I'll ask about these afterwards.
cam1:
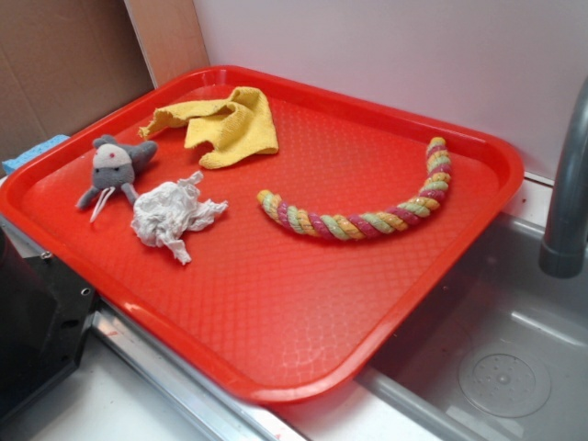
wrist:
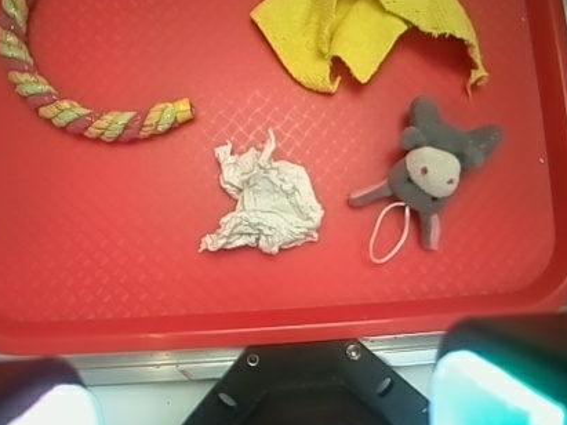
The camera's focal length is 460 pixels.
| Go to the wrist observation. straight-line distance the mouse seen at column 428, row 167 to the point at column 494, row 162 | 69 mm |
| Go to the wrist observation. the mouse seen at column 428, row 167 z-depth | 251 mm |
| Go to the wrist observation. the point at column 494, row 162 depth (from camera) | 292 mm |
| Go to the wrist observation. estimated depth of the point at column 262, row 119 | 287 mm |
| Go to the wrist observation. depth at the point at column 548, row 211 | 291 mm |
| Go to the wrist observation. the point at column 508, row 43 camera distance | 299 mm |
